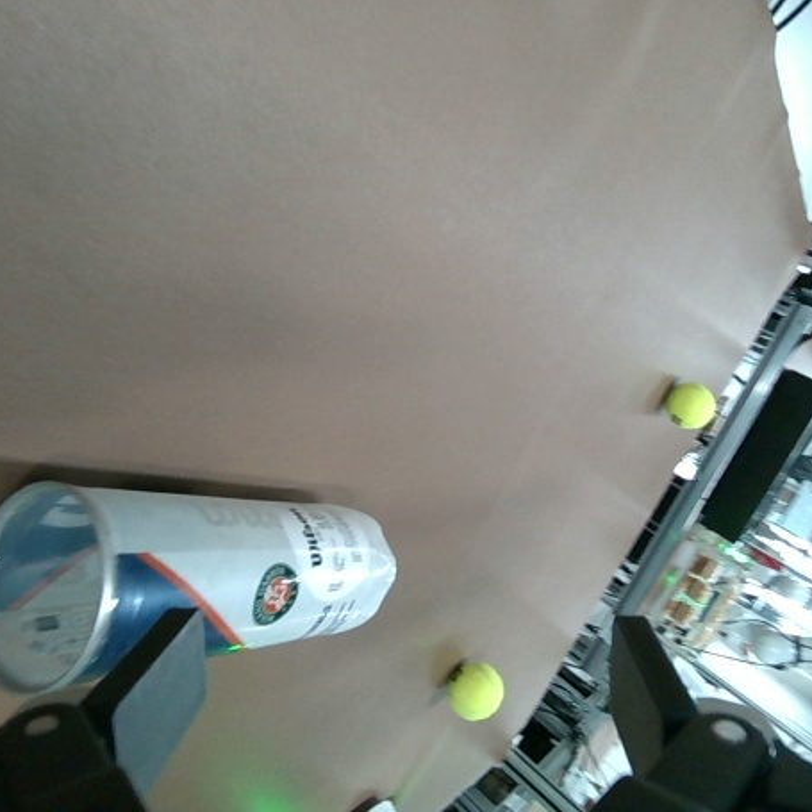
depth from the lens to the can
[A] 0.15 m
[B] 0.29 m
[B] 0.29 m
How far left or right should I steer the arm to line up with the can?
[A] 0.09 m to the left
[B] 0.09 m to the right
[A] 0.09 m to the left
